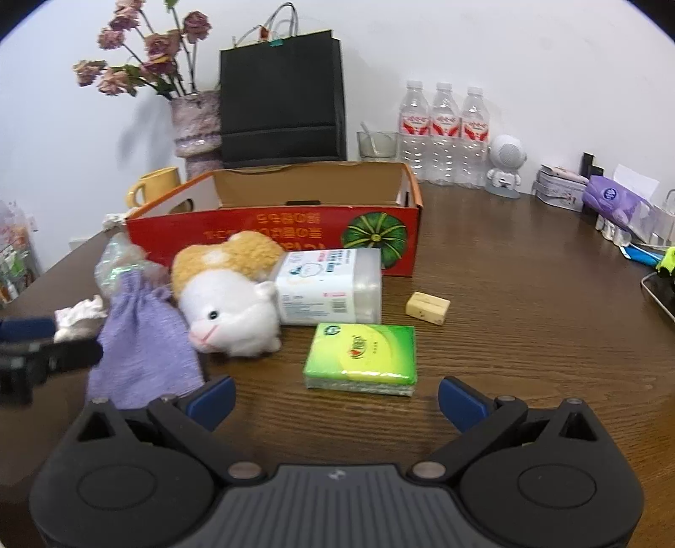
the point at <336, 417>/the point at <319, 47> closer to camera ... The point at <336, 417>.
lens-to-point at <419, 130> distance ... 54.4 cm.
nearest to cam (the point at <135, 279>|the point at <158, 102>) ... The point at <135, 279>.
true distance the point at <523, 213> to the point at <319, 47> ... 48.3 cm.
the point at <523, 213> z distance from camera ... 47.9 cm.
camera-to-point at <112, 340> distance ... 19.6 cm.
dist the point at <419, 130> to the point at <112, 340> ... 61.4 cm.
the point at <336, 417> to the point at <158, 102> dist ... 91.9 cm.
